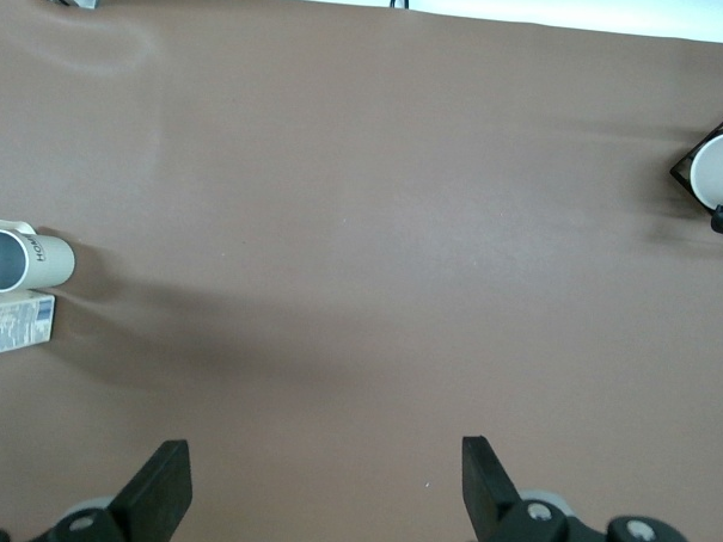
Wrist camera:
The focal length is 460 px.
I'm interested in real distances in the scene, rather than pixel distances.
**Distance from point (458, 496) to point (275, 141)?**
Approx. 57.5cm.

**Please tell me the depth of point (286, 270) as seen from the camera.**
Approx. 67.3cm.

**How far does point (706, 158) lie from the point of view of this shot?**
Approx. 54.4cm.

